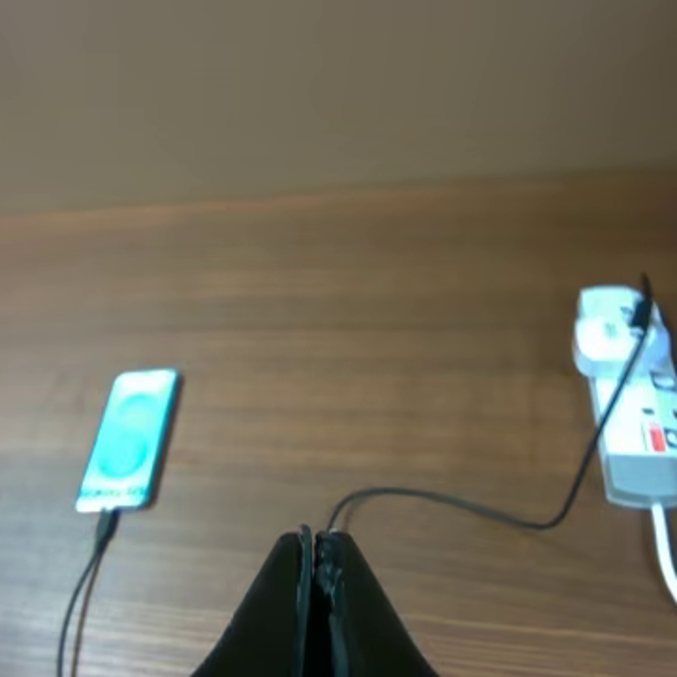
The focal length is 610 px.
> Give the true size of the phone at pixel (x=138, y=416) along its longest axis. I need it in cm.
Approximately 14.7cm.
